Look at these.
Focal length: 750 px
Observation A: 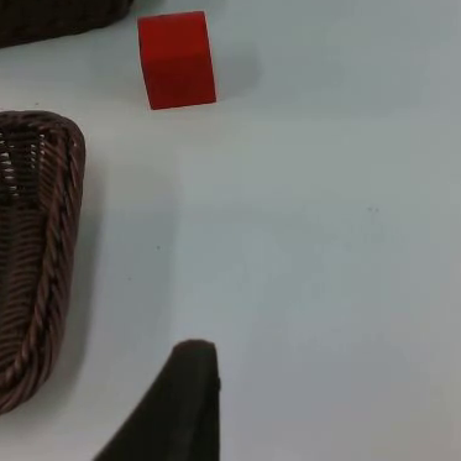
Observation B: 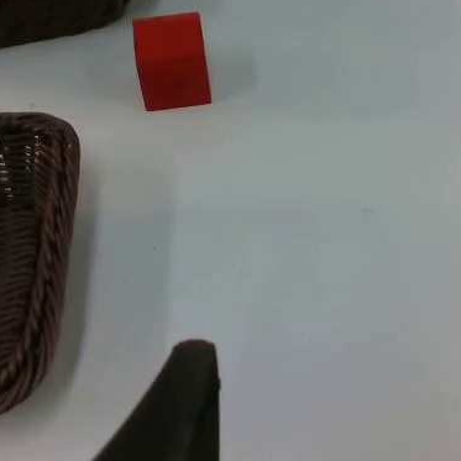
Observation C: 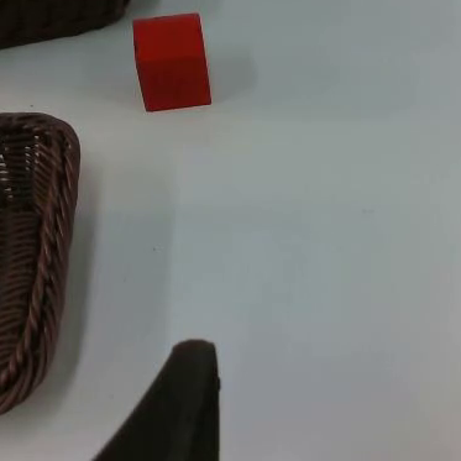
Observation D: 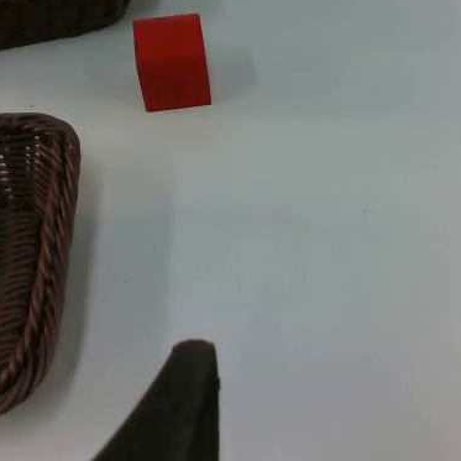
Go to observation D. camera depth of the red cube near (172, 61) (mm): 525
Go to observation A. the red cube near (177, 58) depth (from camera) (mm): 523
